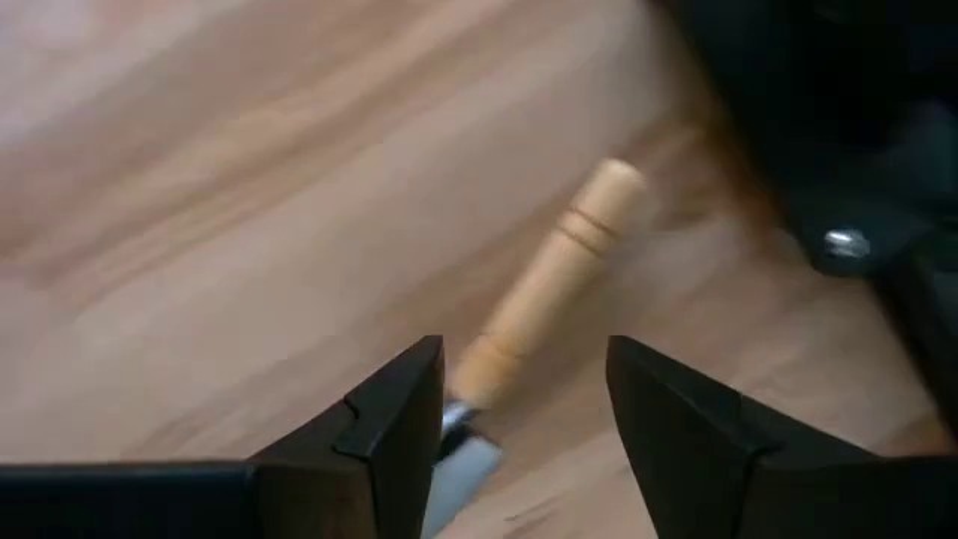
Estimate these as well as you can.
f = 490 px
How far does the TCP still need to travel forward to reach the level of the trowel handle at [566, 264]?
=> Estimated 55 mm.
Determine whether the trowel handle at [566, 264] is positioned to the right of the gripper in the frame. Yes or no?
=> yes
